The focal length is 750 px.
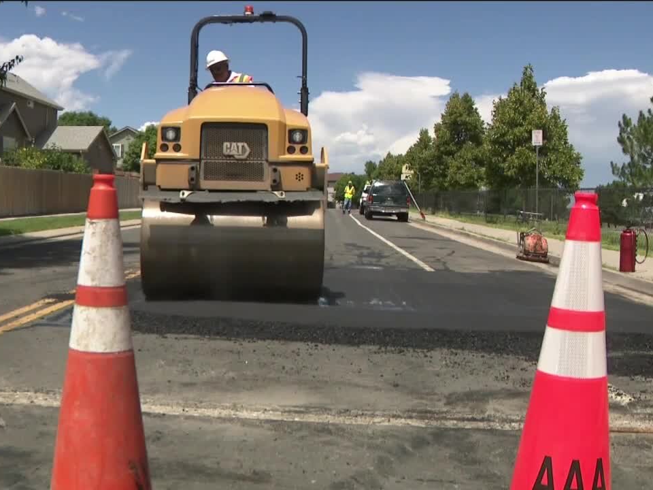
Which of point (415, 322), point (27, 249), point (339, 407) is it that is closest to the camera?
point (339, 407)

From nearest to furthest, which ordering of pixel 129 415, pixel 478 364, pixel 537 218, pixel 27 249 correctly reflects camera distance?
pixel 129 415, pixel 478 364, pixel 27 249, pixel 537 218

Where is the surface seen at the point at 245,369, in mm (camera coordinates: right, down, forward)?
(-612, 934, 5604)

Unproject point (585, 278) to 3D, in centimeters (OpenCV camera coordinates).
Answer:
(103, 13, 304)

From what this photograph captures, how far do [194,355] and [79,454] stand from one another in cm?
310

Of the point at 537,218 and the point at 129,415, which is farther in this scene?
the point at 537,218

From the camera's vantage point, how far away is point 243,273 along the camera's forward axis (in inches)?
310

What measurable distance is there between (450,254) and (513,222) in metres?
15.9

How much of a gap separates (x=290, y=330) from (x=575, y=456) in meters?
4.26

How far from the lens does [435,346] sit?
262 inches

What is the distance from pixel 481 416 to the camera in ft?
15.5

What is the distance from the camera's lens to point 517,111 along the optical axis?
3076 cm

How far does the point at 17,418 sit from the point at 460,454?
2519mm

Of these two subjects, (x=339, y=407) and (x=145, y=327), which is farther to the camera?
(x=145, y=327)

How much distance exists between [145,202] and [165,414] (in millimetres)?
3673

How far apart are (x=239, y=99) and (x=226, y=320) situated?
7.83 feet

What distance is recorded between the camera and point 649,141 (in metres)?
27.1

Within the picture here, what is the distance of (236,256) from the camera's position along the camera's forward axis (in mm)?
7711

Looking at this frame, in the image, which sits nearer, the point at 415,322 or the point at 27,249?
the point at 415,322

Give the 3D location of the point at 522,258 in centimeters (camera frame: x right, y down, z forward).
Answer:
(427, 29, 1664)

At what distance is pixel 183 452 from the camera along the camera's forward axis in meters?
3.88

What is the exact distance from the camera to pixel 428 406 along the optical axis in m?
4.90

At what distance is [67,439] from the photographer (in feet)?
9.38
